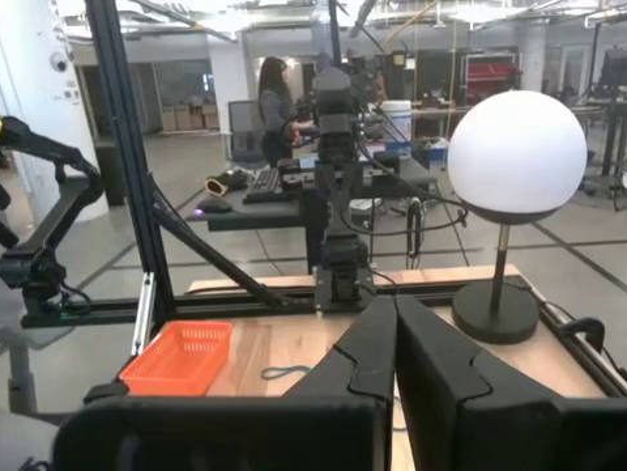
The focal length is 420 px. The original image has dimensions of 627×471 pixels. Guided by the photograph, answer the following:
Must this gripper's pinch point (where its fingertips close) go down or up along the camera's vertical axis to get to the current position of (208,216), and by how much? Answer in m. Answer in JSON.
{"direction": "up", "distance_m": 0.076}

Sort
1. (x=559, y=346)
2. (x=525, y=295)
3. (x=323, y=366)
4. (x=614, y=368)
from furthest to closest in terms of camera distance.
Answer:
(x=525, y=295) > (x=559, y=346) > (x=614, y=368) > (x=323, y=366)

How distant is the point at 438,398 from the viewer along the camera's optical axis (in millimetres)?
67

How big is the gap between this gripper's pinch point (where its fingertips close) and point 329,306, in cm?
73.2

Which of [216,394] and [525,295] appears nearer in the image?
[216,394]

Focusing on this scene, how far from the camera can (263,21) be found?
408.5cm

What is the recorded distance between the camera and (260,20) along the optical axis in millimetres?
4084

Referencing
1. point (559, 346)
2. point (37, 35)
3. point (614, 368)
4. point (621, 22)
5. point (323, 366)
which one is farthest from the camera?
point (621, 22)

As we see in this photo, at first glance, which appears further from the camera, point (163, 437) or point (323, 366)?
point (323, 366)

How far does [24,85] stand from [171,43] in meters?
1.352

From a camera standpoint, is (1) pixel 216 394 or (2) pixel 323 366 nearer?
(2) pixel 323 366

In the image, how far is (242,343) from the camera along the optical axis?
2.522 feet

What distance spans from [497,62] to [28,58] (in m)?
3.679

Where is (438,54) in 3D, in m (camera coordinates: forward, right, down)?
(3.526, 1.066, -1.541)

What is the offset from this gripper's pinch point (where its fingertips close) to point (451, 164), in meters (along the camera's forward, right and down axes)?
(0.554, 0.200, -0.133)

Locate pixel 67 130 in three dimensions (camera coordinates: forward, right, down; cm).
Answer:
(346.2, -189.7, -81.5)

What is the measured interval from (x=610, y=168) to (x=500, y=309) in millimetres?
4150

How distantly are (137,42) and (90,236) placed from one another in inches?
72.84

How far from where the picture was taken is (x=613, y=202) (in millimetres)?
3826

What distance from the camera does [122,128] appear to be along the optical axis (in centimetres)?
72.9

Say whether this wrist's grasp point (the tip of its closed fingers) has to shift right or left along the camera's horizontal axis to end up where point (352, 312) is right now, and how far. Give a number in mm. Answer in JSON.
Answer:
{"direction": "right", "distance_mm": 57}

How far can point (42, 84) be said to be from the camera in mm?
3327

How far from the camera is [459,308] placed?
750mm

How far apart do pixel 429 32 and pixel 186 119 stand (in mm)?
2464

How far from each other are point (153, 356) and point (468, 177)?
0.562 metres

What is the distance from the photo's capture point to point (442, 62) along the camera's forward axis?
3544 mm

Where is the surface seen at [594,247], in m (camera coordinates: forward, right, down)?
(3.002, 2.127, 0.093)
